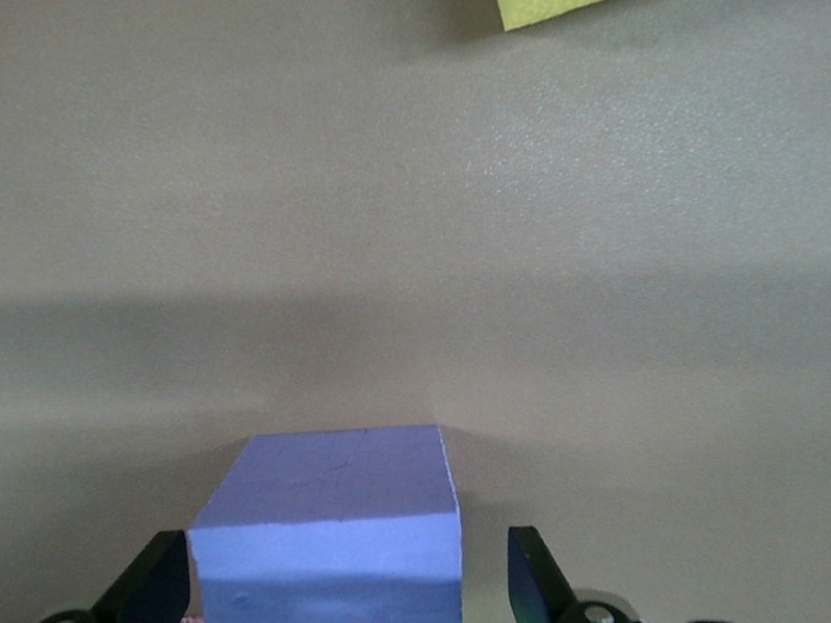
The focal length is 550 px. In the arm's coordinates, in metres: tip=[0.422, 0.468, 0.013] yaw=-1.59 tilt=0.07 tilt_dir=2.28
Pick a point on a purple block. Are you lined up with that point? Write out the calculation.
Purple block: at (332, 542)
Where the gripper would land: (348, 537)
Gap right in the image ≈ 0.002 m
Gap up in the image ≈ 0.025 m
Image right, in the arm's axes = (cos(yaw), sin(yaw)) = (cos(-1.59), sin(-1.59)) = (-0.019, -1.000)
Image up, in the arm's axes = (-sin(yaw), cos(yaw)) = (1.000, -0.019)
Move = gap right · image right + gap up · image up = 0.002 · (-0.019, -1.000) + 0.025 · (1.000, -0.019) = (0.025, -0.002) m
Goal = tip + move = (0.422, 0.468) + (0.025, -0.002) = (0.447, 0.466) m
Length of the move = √(0.025² + (-0.002)²) = 0.025 m
Lined up (within 0.02 m)? 0.025 ≥ 0.02, so no
